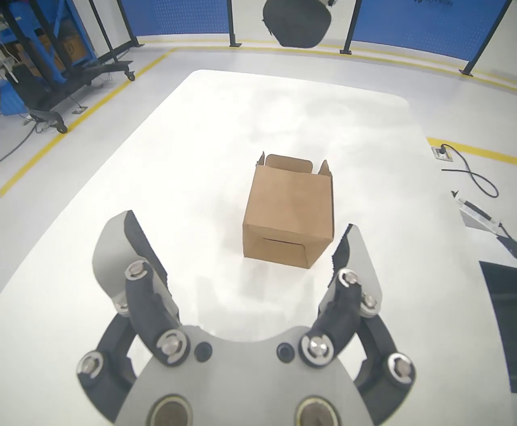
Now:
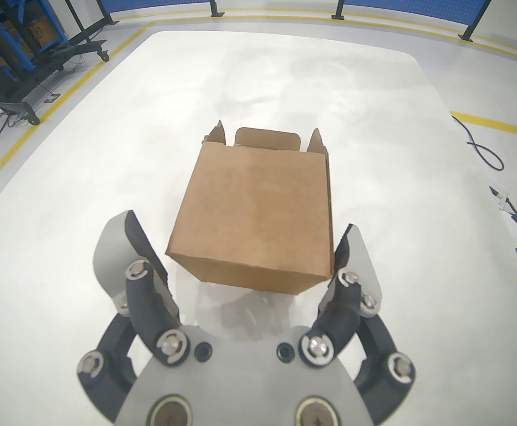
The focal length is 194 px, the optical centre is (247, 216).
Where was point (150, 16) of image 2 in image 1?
[173, 42]
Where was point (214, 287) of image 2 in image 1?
[251, 263]
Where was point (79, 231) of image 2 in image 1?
[150, 221]
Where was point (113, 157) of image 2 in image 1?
[170, 170]
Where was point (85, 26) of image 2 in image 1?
[113, 47]
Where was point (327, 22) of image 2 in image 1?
[336, 56]
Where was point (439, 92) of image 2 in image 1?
[439, 123]
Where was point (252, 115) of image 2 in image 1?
[275, 144]
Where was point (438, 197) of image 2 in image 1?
[416, 212]
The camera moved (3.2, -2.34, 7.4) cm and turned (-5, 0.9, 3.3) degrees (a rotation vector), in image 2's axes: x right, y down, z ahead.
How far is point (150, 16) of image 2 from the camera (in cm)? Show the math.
In image 1: (173, 42)
Lens distortion: too large to triangulate
Estimated depth: about 234.7 cm
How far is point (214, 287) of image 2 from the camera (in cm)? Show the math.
In image 1: (251, 263)
Lens distortion: small
Corrected for the turn = (251, 263) rotated by (5, -0.9, -3.3) degrees = (250, 245)
Parallax in y = 245 - 287 = -42 px
Pixels from centre = 245 - 216 = 29 px
Depth = (focal length * move down - pixels from centre * move ahead) / parallax = (194 * (-2.34) - 29 * 7.4) / (-42) = (-453.96 - 214.6) / (-42) = -668.56 / (-42) = 15.9 cm
